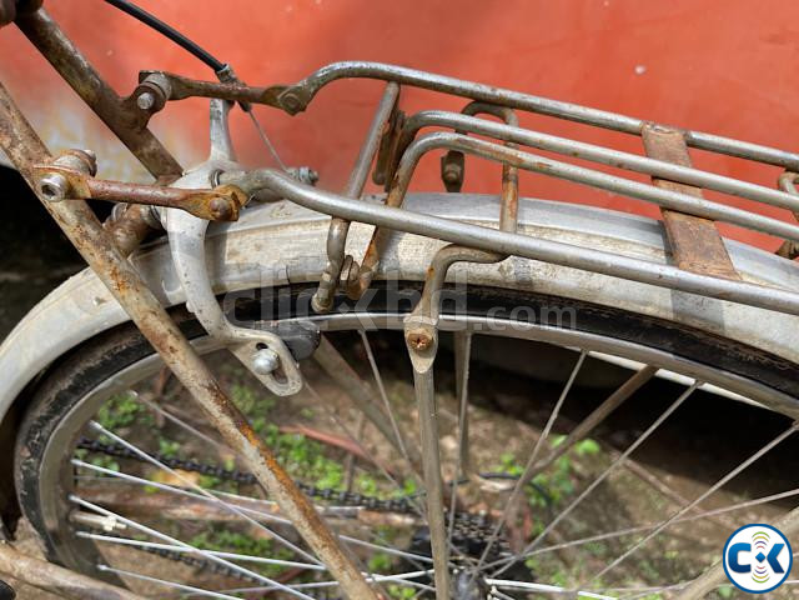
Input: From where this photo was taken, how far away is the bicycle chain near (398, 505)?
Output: Roughly 87.7 cm from the viewpoint.
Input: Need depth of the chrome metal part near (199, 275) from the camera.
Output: Depth: 58.7 cm.
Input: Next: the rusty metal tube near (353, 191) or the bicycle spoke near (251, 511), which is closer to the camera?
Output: The rusty metal tube, it seems.
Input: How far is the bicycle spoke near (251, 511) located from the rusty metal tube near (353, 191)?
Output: Approximately 29.9 cm.
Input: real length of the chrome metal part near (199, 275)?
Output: I'd guess 15.8 cm.
